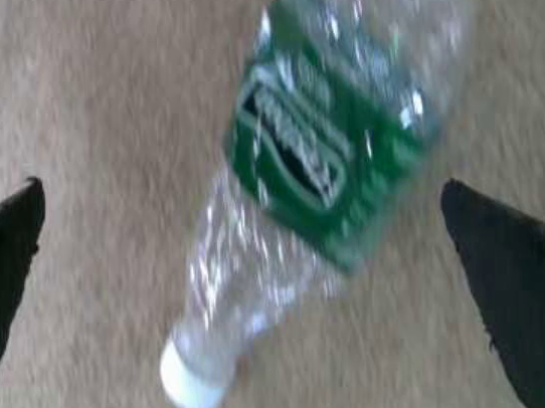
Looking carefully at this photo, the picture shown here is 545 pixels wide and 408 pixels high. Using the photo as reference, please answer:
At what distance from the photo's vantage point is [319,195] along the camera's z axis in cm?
18.5

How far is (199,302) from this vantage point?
213mm

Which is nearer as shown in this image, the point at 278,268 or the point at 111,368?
the point at 278,268

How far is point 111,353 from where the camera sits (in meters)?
0.289

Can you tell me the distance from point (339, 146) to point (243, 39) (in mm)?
92

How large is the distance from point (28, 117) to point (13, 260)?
0.248 metres

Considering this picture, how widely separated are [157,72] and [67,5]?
83mm

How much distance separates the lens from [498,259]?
0.360ft

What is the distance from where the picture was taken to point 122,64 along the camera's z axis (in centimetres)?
28.3

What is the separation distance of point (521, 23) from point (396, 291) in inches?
3.68

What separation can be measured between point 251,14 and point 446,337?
14.5 centimetres

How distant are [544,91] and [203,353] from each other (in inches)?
6.16

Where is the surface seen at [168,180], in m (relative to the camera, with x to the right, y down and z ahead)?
(-0.060, -0.010, 0.271)

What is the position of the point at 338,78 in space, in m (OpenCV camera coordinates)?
(0.023, -0.034, 0.180)

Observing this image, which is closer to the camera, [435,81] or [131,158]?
[435,81]

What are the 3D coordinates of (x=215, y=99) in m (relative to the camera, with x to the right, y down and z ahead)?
(-0.031, -0.042, 0.258)

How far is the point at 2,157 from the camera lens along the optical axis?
12.93 inches

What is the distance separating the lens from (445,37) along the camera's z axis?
17.8cm

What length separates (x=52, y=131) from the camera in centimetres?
30.8

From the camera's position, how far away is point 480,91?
207 mm

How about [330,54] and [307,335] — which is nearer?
[330,54]
